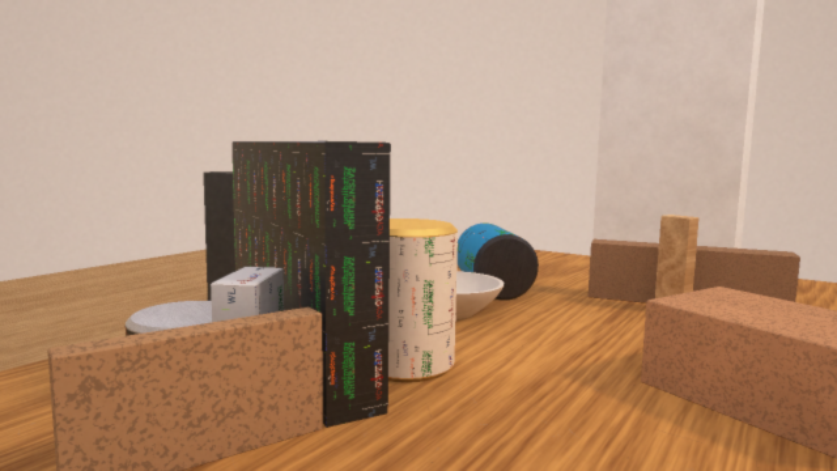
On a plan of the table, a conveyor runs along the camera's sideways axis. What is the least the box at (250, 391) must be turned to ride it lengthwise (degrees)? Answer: About 37 degrees
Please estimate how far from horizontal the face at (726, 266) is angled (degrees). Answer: About 90 degrees
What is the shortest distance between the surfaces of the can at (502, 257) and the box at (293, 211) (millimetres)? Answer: About 212 mm
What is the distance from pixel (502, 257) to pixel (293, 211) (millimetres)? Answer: About 322 mm
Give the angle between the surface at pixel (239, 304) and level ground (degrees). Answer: About 90 degrees
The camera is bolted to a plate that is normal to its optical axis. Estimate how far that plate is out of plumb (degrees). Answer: About 8 degrees
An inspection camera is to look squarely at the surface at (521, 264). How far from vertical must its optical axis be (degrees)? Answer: About 90 degrees
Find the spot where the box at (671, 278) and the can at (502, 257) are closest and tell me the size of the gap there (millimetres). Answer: About 123 mm
